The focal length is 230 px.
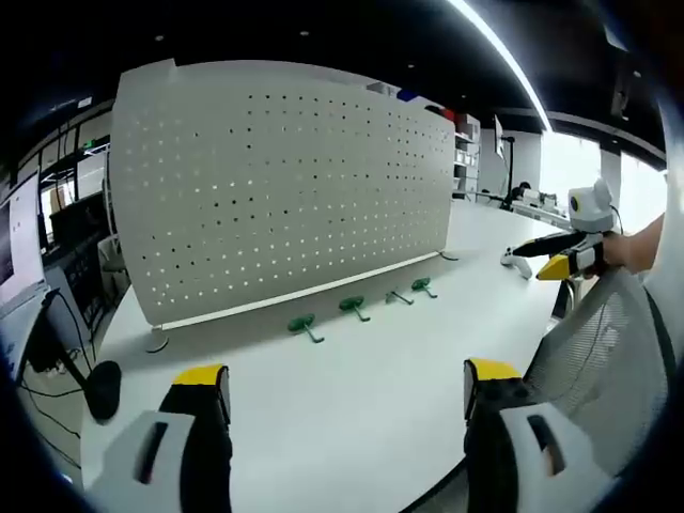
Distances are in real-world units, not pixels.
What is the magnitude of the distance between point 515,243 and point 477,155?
14.205 ft

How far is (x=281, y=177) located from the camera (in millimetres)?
311

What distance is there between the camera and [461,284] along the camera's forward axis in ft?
1.45

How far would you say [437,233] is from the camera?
0.57 meters

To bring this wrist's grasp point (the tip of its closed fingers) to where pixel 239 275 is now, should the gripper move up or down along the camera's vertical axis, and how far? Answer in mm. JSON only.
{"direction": "up", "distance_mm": 29}

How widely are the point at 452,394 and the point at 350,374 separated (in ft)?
0.41

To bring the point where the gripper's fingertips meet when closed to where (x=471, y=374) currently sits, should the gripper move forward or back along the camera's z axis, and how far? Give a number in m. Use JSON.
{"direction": "back", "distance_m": 0.038}

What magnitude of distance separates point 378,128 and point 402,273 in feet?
1.01

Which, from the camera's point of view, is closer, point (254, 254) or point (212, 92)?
point (212, 92)

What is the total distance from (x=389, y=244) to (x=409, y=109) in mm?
300

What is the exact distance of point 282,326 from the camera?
1.059ft

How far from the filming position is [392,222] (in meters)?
0.46

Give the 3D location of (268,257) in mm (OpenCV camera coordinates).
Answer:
(-121, -7, 345)

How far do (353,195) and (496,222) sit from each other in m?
1.10

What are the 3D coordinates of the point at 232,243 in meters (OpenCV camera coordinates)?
(-0.167, -0.027, 0.305)

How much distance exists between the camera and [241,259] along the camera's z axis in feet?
1.05

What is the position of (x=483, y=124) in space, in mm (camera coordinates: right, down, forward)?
(3392, -3349, 4008)

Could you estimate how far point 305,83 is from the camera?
0.27 m

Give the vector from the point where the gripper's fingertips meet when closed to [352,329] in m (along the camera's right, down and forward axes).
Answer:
(0.013, 0.049, 0.196)

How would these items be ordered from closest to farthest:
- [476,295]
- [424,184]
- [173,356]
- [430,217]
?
[173,356] < [476,295] < [424,184] < [430,217]

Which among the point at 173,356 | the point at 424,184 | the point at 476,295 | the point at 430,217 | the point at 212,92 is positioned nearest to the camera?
the point at 212,92

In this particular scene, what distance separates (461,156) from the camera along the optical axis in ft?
11.14

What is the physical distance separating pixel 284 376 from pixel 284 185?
0.26 meters

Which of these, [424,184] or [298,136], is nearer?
[298,136]

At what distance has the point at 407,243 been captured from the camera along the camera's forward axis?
51.1cm

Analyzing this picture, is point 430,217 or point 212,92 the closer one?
point 212,92

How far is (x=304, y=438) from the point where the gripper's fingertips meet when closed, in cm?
13.0
